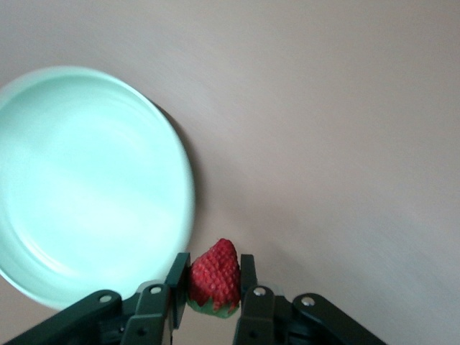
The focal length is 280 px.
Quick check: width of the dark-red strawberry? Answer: 2.6 centimetres
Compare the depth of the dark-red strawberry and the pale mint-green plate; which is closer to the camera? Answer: the dark-red strawberry
